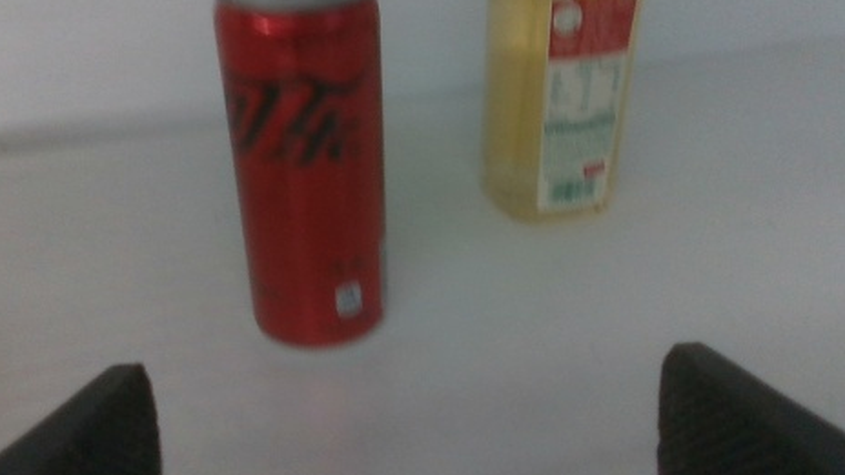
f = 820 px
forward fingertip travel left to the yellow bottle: 10.7 inches
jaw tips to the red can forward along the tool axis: 6.7 inches
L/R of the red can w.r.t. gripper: Left
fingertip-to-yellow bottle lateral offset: 3.0 inches right
